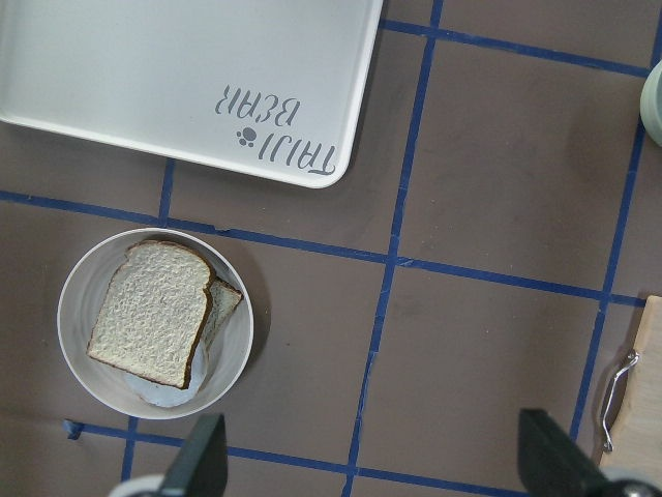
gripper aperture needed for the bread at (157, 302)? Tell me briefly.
Around 103 millimeters across.

